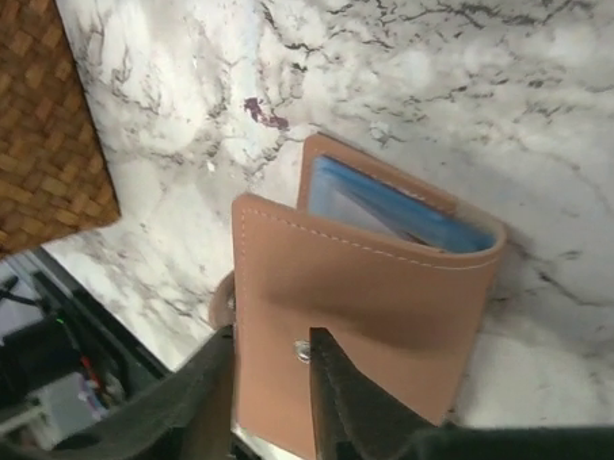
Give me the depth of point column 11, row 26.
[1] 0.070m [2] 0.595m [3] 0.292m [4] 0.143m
[3]
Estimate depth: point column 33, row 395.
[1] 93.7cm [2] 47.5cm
[2]
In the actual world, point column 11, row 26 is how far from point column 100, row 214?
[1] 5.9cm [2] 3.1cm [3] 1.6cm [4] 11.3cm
[4]
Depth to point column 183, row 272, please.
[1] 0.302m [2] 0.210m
[1]
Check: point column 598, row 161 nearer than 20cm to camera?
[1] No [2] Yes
[2]
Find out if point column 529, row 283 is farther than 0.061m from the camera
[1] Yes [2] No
[1]
